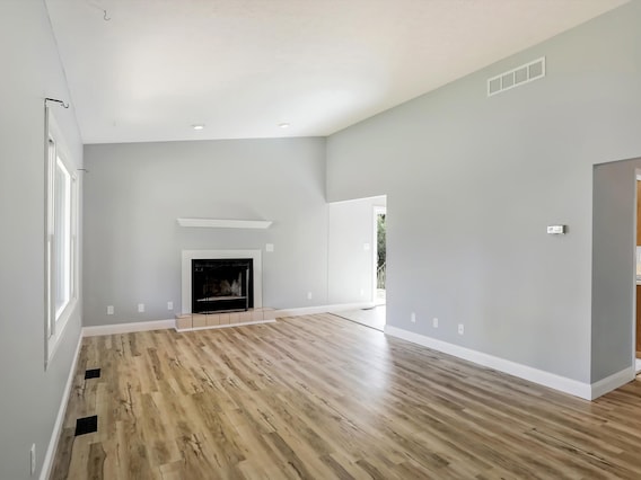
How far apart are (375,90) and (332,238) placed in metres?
3.32

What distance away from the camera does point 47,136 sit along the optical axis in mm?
2552

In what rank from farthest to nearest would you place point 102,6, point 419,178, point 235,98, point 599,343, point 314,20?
point 419,178
point 235,98
point 599,343
point 314,20
point 102,6

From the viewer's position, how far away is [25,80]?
1955 millimetres

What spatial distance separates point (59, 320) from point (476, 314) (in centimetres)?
402

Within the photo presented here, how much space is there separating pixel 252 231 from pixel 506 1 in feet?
16.3

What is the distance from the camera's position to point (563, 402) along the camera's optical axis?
3.42 meters

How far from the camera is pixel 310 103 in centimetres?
506

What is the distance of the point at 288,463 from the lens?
8.34 ft

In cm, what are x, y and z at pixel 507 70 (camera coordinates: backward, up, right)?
(-413, 173, 191)

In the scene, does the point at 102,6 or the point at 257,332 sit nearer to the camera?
the point at 102,6

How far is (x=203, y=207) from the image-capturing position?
6.56m

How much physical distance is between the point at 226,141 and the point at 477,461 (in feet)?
18.9

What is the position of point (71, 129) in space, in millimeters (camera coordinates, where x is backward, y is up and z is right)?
(-4050, 1086, -2428)

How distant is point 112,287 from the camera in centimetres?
593

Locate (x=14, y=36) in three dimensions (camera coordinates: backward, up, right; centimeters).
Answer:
(-173, 85, -127)

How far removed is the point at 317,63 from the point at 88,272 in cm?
433

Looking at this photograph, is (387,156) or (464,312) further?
(387,156)

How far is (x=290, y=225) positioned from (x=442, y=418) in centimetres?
467

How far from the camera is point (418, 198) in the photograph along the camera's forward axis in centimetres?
531

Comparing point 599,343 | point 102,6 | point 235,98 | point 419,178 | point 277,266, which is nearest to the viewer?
point 102,6

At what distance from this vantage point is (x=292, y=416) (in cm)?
321

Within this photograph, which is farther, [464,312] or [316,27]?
[464,312]
